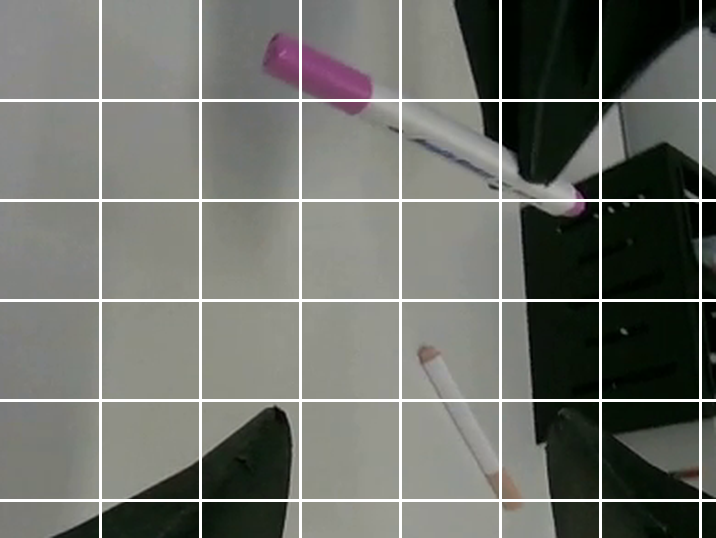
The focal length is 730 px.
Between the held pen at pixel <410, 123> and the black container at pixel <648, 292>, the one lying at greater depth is the black container.
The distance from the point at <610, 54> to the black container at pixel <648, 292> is 9.6 inches.
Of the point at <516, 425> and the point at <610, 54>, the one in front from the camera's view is the point at <610, 54>.
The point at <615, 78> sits 10.0 inches from the camera.
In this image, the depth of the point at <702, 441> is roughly 16.3 inches.
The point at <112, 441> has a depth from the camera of 12.8 inches.
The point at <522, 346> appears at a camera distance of 20.5 inches.
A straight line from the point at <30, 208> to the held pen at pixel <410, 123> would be 7.7 inches long.
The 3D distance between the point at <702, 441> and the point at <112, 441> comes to 13.0 inches.
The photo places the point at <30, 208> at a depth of 13.3 inches.
